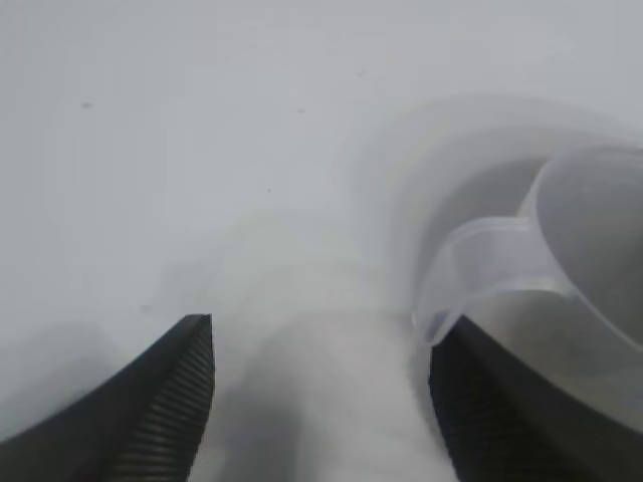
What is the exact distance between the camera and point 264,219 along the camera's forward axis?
0.725ft

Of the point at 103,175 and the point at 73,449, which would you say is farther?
the point at 103,175

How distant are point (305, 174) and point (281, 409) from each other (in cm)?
11.3

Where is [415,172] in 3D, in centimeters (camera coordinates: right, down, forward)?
(4.3, -2.8, 25.7)

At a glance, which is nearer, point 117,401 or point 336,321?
point 117,401

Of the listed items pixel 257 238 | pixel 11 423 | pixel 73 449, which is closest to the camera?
pixel 73 449

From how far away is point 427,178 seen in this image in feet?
0.839

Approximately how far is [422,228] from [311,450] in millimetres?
110

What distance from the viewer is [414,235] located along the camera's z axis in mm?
229

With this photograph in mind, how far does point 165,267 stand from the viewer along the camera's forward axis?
19.7cm

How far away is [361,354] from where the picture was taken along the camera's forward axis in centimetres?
18.5

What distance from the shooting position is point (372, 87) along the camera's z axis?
0.302m

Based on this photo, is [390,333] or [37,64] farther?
[37,64]

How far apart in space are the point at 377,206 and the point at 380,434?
103 millimetres

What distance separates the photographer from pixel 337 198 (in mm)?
236

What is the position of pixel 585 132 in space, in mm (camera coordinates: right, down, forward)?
(151, -56, 307)

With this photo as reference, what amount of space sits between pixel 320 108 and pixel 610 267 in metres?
0.159

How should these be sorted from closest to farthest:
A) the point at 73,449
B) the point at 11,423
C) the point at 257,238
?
the point at 73,449 → the point at 11,423 → the point at 257,238

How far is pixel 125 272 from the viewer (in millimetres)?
192

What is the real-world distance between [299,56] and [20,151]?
0.160 meters

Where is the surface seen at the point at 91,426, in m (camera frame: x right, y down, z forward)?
(-0.033, 0.028, 0.073)

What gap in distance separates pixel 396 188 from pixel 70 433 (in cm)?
19.5

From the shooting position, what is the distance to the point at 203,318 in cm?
11.5
